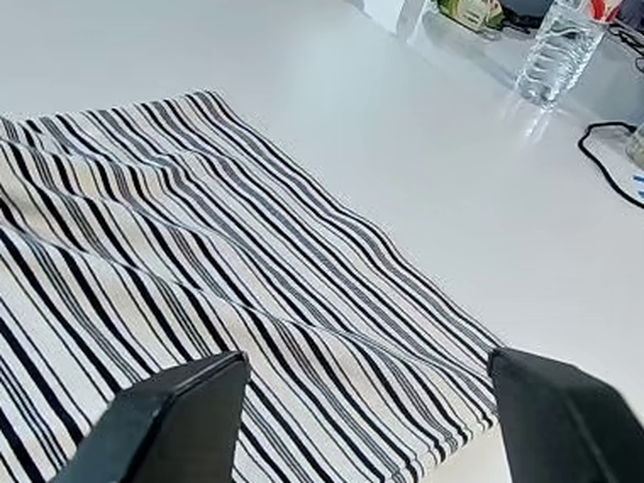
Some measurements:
<question>I'd like the distance from the camera to the spot at pixel (355, 21).
[A] 240 mm [B] 689 mm [C] 407 mm</question>
<answer>B</answer>
<question>Are the camera and the spot at pixel (156, 195) separated by more than 140 mm?
[A] No [B] Yes</question>
<answer>B</answer>
<question>How far is the spot at pixel (322, 46) from me, looking through this camera?
[A] 590 mm [B] 284 mm</question>
<answer>A</answer>
<question>distance camera the spot at pixel (385, 239)
[A] 174 mm [B] 349 mm</question>
<answer>B</answer>
